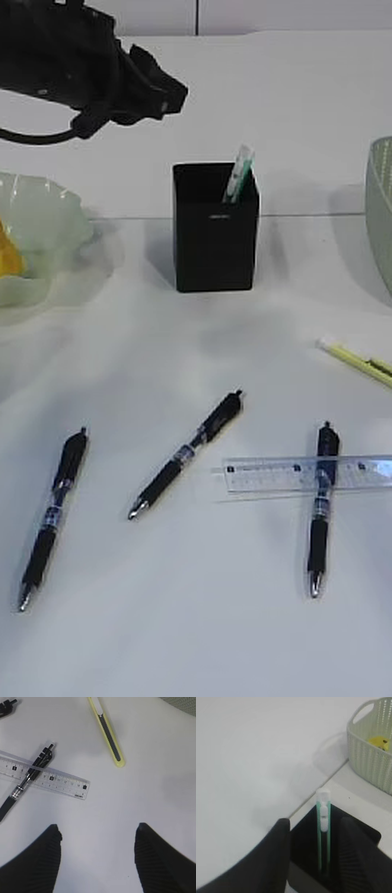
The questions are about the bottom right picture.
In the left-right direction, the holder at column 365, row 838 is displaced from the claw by 2.1 centimetres right.
